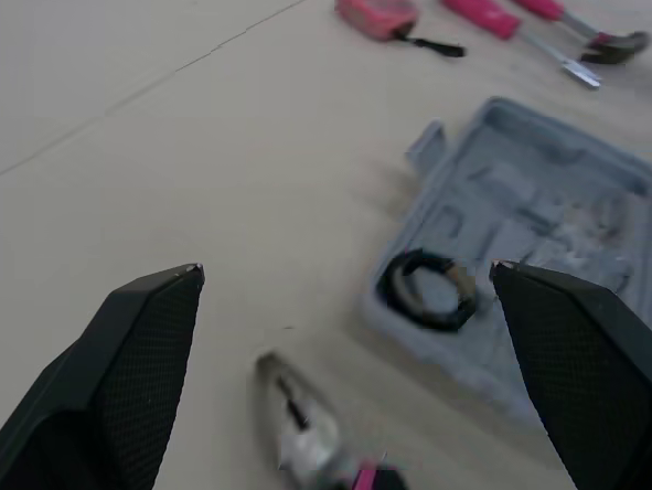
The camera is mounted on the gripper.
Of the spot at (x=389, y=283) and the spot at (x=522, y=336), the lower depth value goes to the spot at (x=522, y=336).
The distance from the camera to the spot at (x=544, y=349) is 8.3 cm.
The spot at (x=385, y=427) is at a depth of 17.6 cm.
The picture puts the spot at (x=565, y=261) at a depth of 23.3 cm.
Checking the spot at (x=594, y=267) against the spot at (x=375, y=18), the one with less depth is the spot at (x=594, y=267).
